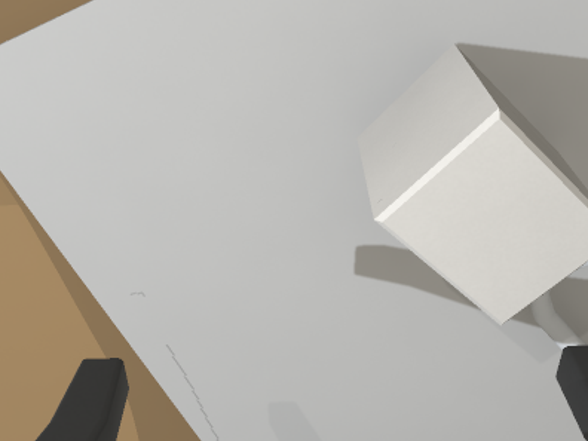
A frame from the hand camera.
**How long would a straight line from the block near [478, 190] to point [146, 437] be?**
14.9 centimeters

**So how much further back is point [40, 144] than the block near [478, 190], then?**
4.0 centimeters

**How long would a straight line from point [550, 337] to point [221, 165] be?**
11.1 centimeters

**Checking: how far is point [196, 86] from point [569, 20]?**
8.7 centimeters

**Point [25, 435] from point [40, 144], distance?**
10.7 centimeters

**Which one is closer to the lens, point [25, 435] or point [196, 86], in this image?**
point [196, 86]

